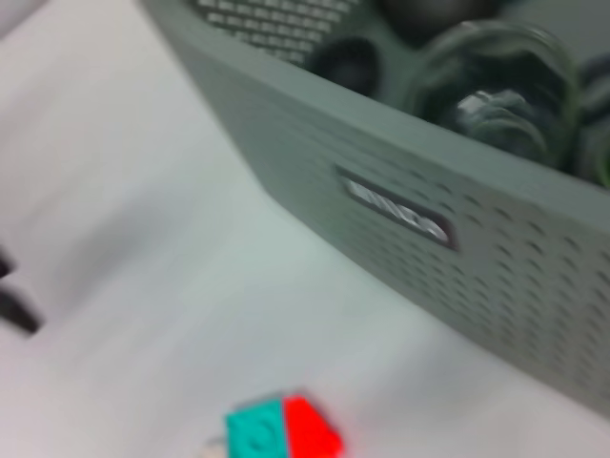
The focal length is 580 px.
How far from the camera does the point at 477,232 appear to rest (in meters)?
0.186

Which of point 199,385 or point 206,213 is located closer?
point 199,385

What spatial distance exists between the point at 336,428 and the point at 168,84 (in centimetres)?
30.4

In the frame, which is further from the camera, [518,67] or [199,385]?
[199,385]

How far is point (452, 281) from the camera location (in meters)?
0.232

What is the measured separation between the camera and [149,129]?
0.438 meters

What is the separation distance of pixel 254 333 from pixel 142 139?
19.4 cm

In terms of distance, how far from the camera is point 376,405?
0.282m

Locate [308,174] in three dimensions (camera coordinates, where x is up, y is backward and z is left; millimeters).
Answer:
(26, -256, 1)

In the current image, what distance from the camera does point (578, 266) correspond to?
6.51 inches

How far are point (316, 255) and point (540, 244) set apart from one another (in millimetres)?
178

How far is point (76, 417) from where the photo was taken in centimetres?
32.8

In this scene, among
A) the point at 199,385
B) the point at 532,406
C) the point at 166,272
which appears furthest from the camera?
the point at 166,272

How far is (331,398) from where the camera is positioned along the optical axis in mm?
290

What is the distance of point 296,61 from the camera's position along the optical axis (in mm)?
379

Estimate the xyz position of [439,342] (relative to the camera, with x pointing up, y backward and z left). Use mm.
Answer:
(-55, -288, -64)

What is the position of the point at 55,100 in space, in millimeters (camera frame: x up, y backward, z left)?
(111, -495, 217)

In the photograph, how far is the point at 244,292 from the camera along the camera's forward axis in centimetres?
33.7

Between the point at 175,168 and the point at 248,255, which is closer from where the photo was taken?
the point at 248,255

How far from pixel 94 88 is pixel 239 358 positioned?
29.2cm

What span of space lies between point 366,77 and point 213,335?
0.617 ft

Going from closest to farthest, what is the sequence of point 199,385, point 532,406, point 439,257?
point 439,257
point 532,406
point 199,385

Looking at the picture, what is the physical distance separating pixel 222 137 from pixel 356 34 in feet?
0.381
